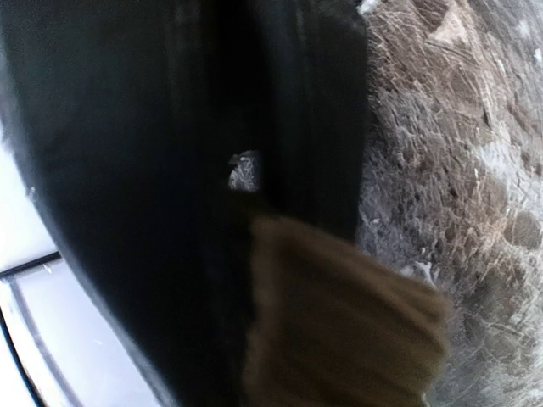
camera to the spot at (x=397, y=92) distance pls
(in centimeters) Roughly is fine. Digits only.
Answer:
11
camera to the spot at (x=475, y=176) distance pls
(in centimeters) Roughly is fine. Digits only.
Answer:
9
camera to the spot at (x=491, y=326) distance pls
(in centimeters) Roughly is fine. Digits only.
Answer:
10
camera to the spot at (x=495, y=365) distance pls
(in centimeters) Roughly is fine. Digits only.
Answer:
10
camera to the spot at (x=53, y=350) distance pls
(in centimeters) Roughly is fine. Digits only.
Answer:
38
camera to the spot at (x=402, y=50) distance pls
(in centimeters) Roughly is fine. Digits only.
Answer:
10
